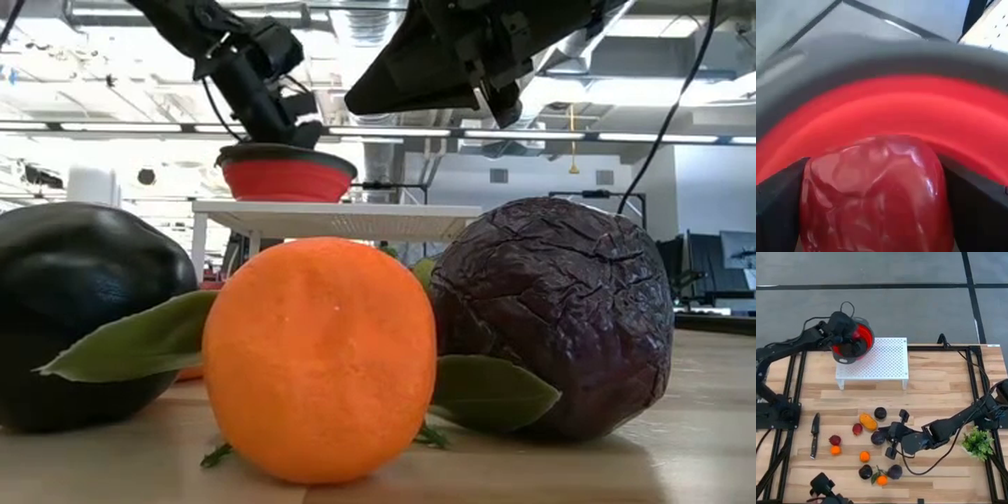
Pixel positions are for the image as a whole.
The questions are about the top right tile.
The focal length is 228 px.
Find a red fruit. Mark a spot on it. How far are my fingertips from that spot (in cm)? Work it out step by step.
Where the fingertips would meet: pixel (876, 168), depth: about 11.0 cm
Red fruit: pixel (875, 189), depth: about 7.6 cm
Ahead = object depth - fingertip depth = 7.6 - 11.0 = -3.4 cm
Right of the fingertips: about -0.3 cm
Down from the fingertips: about 0.1 cm
Straight-line distance = sqrt(ahead^2 + right^2 + down^2) = sqrt((-3.4)^2 + (-0.3)^2 + 0.1^2) = 3.4 cm
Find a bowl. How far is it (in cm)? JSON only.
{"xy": [966, 126], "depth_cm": 11.3}
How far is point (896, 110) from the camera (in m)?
0.12
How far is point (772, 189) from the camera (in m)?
0.07
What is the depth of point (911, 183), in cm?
7.7
